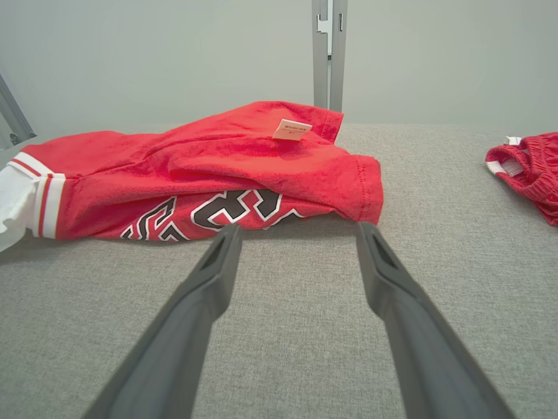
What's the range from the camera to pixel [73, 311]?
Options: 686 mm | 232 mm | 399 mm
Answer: 232 mm
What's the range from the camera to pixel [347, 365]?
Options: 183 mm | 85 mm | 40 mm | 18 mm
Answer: 183 mm
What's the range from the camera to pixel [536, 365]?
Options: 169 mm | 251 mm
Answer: 169 mm
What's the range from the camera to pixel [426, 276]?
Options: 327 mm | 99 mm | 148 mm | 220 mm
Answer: 220 mm
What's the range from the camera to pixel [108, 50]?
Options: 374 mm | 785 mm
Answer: 785 mm
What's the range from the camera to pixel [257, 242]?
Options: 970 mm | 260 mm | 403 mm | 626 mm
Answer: 260 mm
